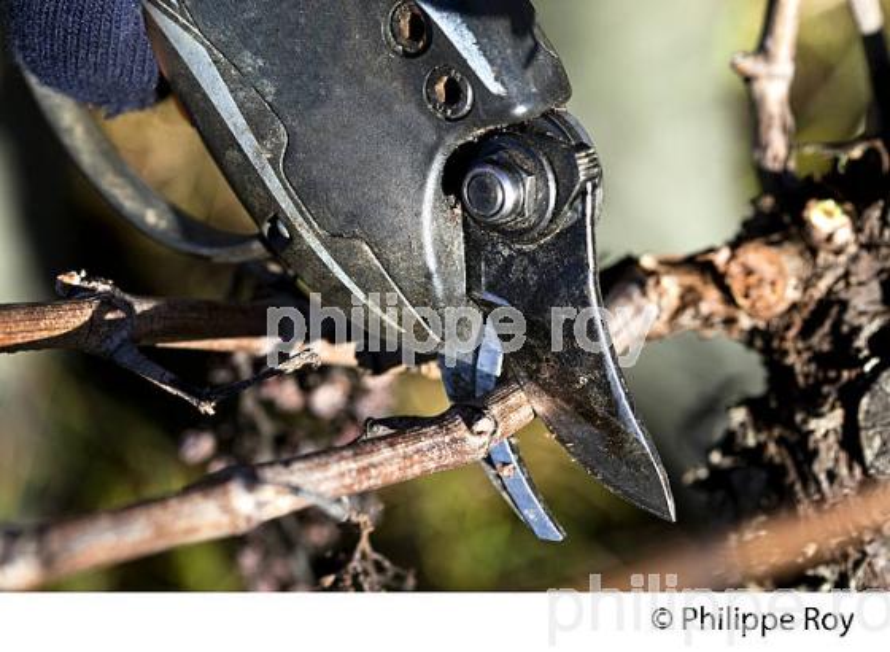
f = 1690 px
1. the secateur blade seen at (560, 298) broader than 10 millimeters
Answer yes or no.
Yes.
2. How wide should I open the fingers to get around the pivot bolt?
Roughly 14 millimeters.
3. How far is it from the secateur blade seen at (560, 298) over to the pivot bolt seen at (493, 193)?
Roughly 29 millimeters.
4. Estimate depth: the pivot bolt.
Roughly 367 millimeters.
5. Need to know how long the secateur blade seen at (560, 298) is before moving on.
Roughly 86 millimeters.
